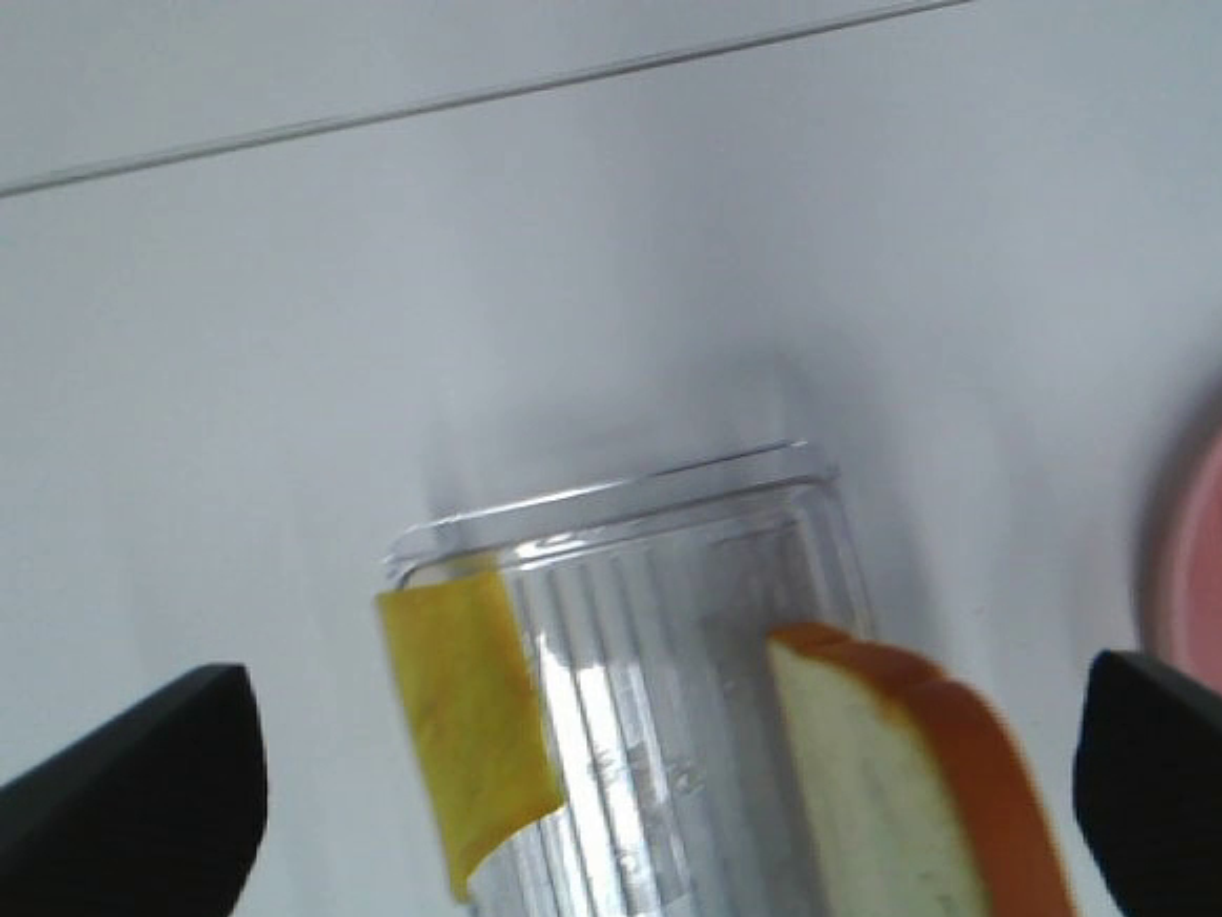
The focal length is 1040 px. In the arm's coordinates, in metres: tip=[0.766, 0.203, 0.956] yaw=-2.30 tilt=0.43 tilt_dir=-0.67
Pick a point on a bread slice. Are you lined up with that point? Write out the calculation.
Bread slice: at (951, 909)
Spot straight below the gripper: (670, 599)
Offset right in the picture ≈ 0.059 m
Offset up in the picture ≈ -0.054 m
Picture right, in the arm's axes = (cos(yaw), sin(yaw)) = (cos(-2.30), sin(-2.30)) = (-0.666, -0.746)
Picture up, in the arm's axes = (-sin(yaw), cos(yaw)) = (0.746, -0.666)
Move = offset right × picture right + offset up × picture up = 0.059 × (-0.666, -0.746) + (-0.054) × (0.746, -0.666) = (-0.080, -0.008) m
Target = tip + move = (0.766, 0.203) + (-0.080, -0.008) = (0.686, 0.195) m
Distance to move = √((-0.080)² + (-0.008)²) = 0.080 m
Lined up (within 0.02 m)? 0.080 ≥ 0.02, so no
